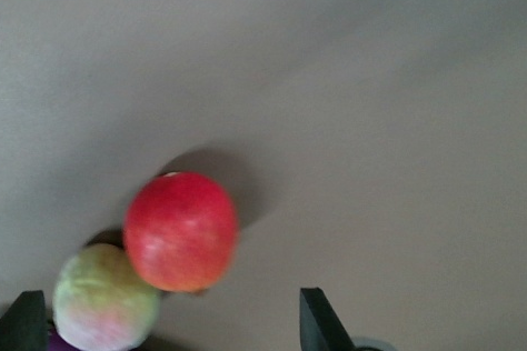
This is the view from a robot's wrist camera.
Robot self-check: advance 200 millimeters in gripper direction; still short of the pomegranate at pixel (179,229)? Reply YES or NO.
NO
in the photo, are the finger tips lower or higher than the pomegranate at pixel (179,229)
lower
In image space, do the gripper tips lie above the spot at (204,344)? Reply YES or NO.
YES
